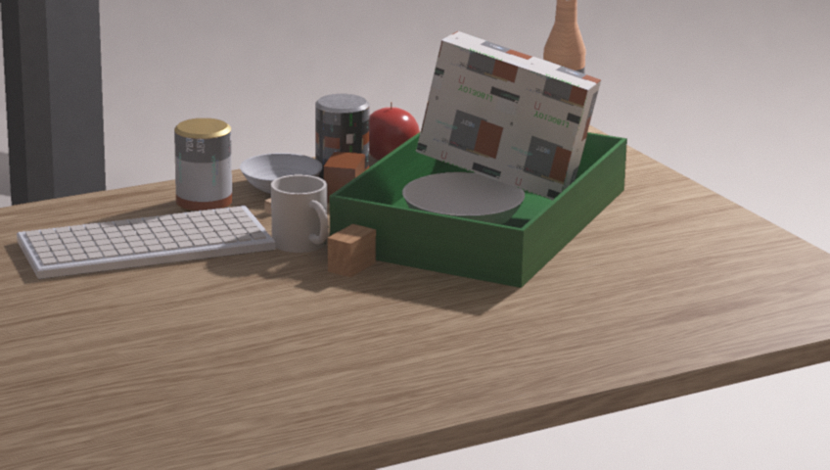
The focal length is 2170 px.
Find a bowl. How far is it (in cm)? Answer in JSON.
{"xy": [464, 197], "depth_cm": 286.3}
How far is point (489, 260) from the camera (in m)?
2.639
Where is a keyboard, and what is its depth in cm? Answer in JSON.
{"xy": [143, 242], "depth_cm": 271.2}
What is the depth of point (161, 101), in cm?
567.5
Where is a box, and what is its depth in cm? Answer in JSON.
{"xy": [507, 115], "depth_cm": 279.3}
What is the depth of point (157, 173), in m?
5.165
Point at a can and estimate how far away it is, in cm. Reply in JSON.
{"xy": [203, 164], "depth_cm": 281.7}
